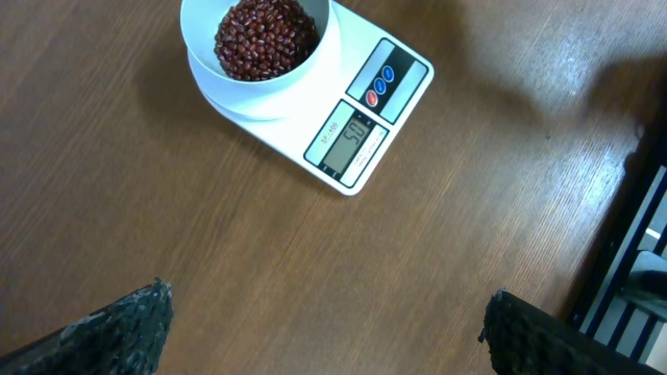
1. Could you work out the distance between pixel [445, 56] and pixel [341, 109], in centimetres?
12.5 centimetres
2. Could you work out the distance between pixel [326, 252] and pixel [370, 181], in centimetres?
8.1 centimetres
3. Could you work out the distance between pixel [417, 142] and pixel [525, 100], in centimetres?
11.7 centimetres
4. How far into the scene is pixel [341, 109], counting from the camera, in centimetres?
32.0 centimetres
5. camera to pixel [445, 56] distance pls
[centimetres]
34.4 centimetres
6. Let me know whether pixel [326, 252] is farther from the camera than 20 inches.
no
